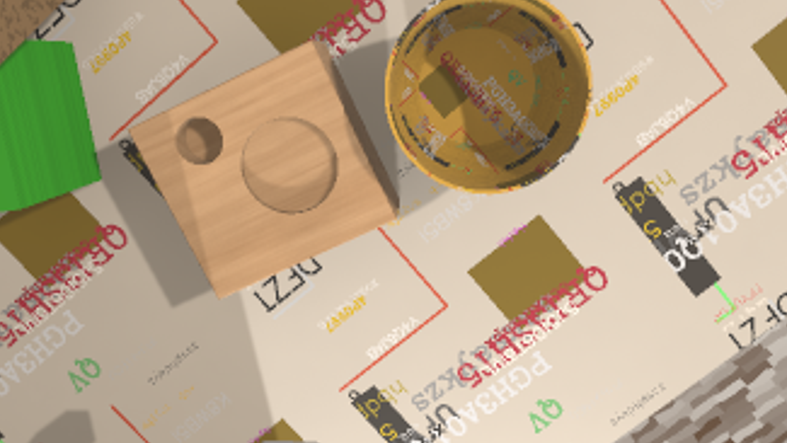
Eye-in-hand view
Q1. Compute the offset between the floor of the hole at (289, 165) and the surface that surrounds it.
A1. 0.4 cm

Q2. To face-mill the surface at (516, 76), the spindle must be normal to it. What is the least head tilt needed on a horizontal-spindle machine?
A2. 90 degrees

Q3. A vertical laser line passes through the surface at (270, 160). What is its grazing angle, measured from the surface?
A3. 90 degrees

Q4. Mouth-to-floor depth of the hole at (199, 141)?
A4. 1.4 cm

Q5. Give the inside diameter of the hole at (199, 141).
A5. 2.0 cm

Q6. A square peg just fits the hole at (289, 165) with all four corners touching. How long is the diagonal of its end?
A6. 4.1 cm

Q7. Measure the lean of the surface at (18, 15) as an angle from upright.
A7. 0 degrees

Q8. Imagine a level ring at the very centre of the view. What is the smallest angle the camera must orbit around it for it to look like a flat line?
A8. 77 degrees

